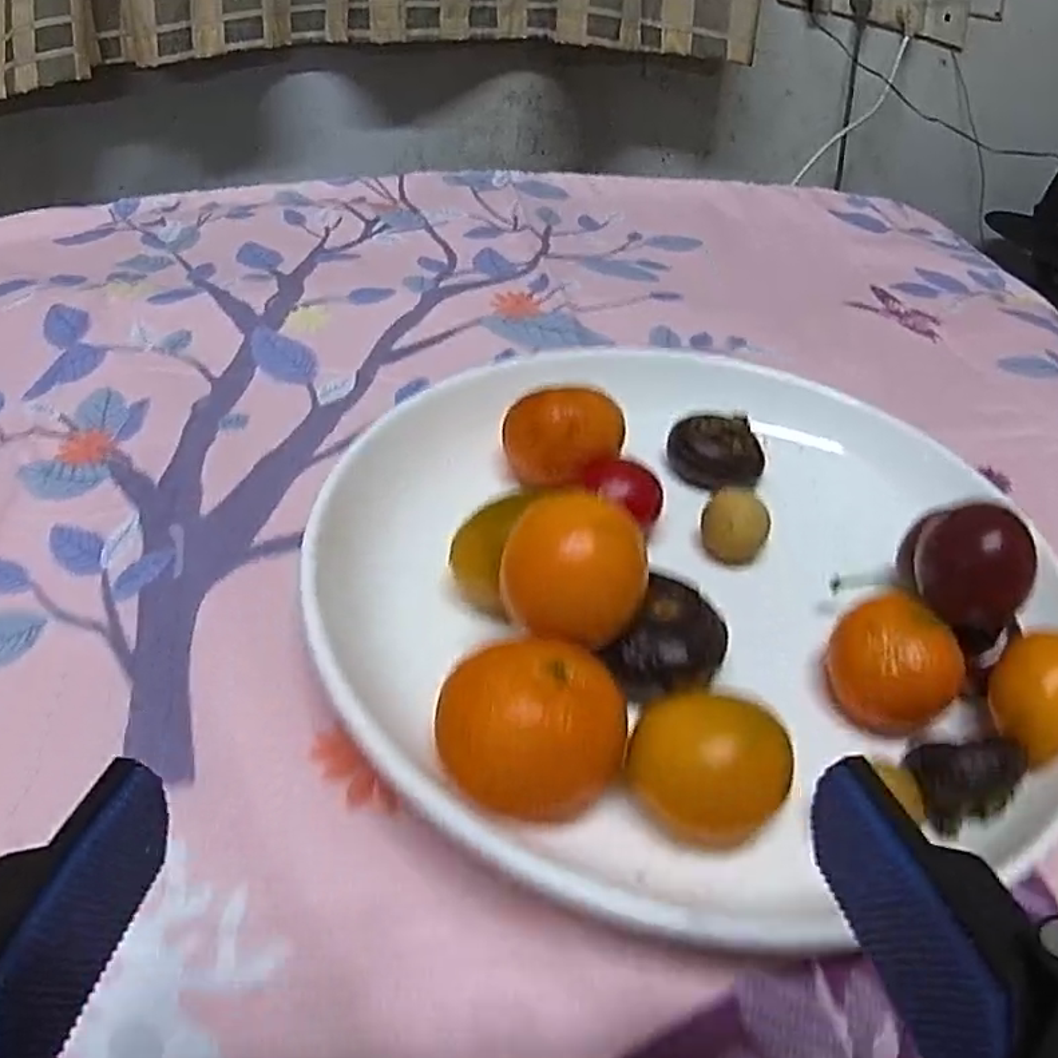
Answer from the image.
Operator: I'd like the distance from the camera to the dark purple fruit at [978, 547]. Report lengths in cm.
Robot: ~20.2 cm.
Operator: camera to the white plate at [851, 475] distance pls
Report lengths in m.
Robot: ~0.310 m.
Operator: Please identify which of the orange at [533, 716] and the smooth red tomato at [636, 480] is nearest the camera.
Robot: The orange.
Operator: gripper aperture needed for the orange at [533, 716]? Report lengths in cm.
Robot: ~4.4 cm.
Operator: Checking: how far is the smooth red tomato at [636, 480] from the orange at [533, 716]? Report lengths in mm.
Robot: ~117 mm.
